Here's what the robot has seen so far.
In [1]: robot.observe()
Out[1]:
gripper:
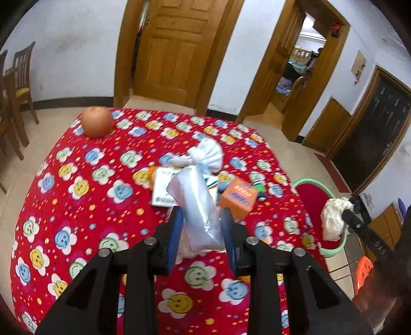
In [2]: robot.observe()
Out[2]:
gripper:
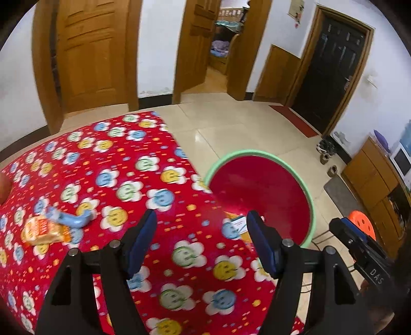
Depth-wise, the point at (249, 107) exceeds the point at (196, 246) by 5ft.
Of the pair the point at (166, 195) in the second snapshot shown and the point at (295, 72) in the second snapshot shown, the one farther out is the point at (295, 72) in the second snapshot shown.
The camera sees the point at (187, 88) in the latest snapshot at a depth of 6ft.
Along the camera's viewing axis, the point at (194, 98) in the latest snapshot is 6ft out.
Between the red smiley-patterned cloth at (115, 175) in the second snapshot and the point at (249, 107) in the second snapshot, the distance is 6ft.
